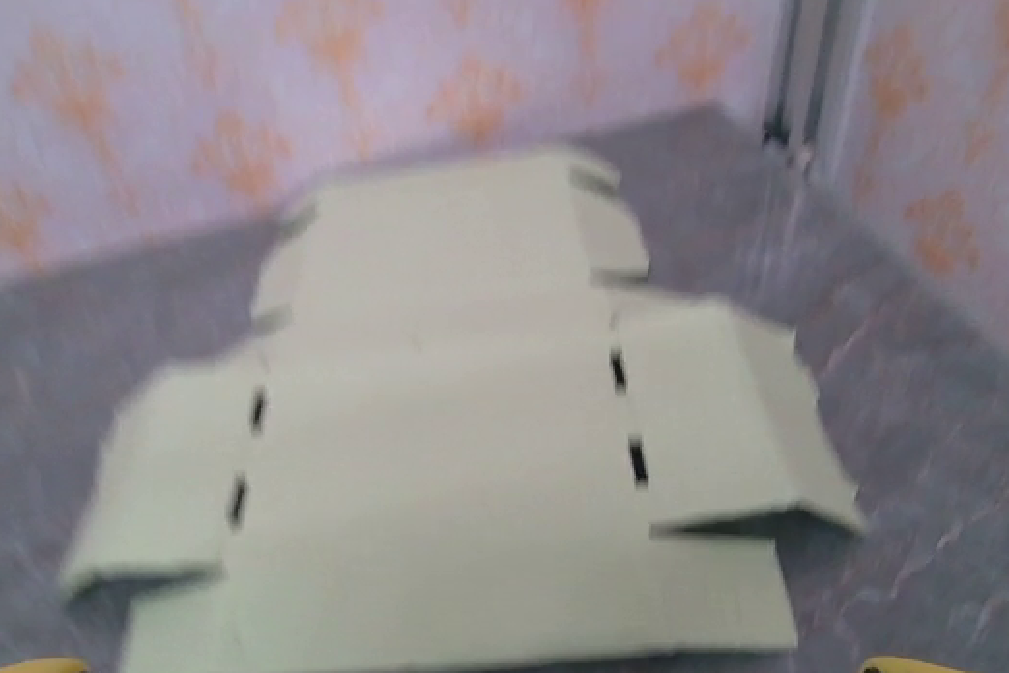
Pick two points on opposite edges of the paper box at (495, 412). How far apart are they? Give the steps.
Physical size ≈ 29.6 cm
Endpoints: (103, 445), (812, 386)
Apparent size = √((812 - 103)² + (445 - 386)²) = 711 px
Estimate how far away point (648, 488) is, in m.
0.26
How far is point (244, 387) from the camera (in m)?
0.32
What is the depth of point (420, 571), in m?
0.25
